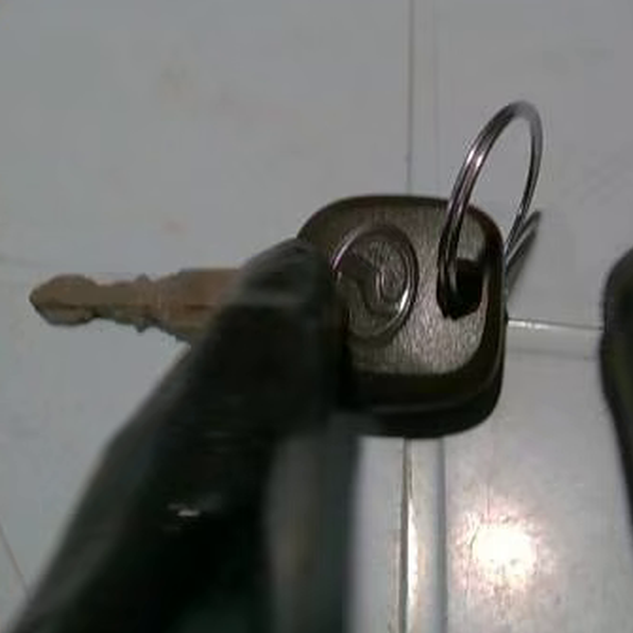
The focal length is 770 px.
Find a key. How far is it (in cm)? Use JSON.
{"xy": [426, 356], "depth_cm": 10.5}
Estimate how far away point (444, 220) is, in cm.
11.7
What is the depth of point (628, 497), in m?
0.100
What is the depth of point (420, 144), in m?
0.142
